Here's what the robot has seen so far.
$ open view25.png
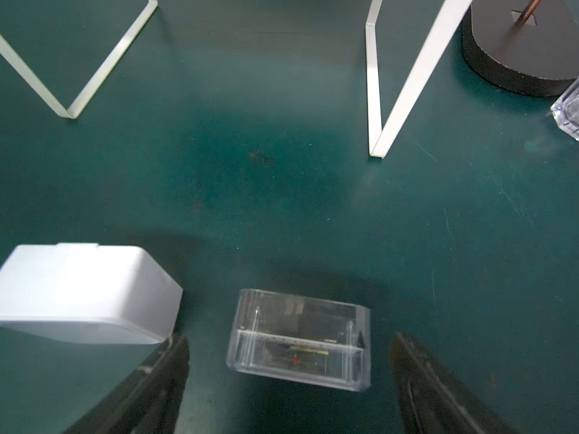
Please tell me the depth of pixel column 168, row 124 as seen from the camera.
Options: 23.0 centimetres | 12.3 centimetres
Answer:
23.0 centimetres
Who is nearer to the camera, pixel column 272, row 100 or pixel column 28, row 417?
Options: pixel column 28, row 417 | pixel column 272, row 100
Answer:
pixel column 28, row 417
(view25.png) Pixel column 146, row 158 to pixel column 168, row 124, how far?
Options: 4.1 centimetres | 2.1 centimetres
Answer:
4.1 centimetres
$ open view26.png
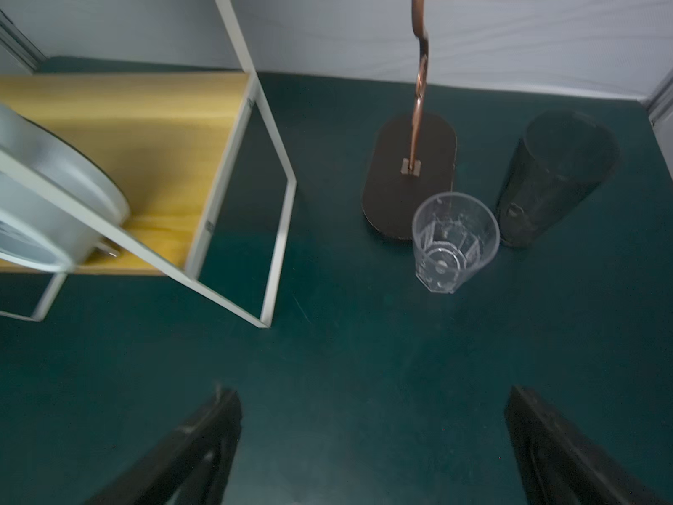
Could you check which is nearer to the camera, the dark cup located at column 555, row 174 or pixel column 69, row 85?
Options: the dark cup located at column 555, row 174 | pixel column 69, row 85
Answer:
the dark cup located at column 555, row 174
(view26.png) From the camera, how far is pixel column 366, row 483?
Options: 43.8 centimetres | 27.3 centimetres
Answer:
27.3 centimetres
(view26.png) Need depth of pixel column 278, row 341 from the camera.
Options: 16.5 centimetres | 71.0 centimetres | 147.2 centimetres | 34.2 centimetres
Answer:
34.2 centimetres
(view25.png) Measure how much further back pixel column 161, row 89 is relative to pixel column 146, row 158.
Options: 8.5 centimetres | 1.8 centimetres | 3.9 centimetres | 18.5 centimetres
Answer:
3.9 centimetres
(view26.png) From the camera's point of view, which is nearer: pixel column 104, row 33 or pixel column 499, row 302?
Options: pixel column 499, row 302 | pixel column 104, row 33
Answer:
pixel column 499, row 302
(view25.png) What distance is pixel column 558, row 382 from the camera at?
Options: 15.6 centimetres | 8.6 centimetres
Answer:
15.6 centimetres
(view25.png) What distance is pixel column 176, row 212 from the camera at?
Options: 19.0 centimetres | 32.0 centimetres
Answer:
19.0 centimetres
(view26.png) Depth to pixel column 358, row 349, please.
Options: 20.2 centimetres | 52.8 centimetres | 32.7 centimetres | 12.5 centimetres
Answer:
32.7 centimetres
